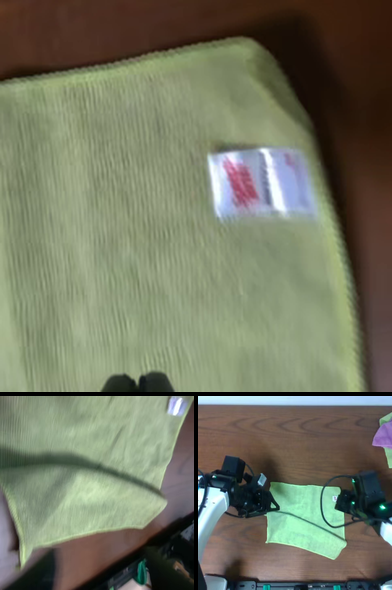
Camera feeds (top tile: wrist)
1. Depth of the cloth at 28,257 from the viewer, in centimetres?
Approx. 22.1 centimetres.
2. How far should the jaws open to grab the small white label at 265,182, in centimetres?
Approx. 2.3 centimetres.
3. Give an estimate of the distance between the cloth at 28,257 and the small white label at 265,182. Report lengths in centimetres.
Approx. 10.2 centimetres.
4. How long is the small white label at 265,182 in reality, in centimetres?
Approx. 3.4 centimetres.
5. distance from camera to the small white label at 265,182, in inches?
Approx. 7.1 inches.
